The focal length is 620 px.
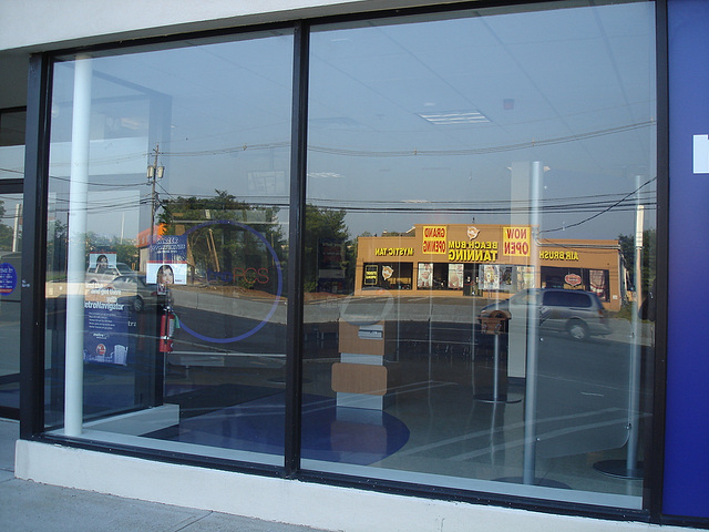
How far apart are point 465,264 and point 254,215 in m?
3.44

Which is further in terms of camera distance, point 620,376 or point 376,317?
point 376,317

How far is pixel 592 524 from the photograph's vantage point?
3.44 meters

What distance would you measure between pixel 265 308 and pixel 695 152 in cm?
391

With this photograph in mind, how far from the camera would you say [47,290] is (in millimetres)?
5082

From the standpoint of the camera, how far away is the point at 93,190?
543 cm

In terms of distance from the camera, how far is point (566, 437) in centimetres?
569

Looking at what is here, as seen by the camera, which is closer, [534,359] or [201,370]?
[534,359]

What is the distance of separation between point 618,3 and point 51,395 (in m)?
5.08

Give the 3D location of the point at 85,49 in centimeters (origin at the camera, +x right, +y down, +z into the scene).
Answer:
(-216, -174, 498)

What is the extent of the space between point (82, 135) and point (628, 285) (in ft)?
15.3

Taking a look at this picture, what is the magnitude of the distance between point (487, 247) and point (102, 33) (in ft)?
17.1

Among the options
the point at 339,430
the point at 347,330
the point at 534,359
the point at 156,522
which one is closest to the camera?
the point at 156,522

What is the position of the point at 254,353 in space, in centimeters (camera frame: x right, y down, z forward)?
(-109, 94, 670)

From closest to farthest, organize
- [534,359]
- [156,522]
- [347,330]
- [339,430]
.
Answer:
[156,522], [534,359], [339,430], [347,330]

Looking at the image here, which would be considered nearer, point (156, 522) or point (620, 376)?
point (156, 522)

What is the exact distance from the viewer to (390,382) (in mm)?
7723

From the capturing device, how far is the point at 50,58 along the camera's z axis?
200 inches

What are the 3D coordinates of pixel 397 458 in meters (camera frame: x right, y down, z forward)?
(0.36, 1.61, 5.18)

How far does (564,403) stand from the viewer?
232 inches

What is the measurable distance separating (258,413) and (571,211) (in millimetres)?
3766

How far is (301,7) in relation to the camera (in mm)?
4039

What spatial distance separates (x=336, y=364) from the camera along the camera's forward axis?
720 centimetres
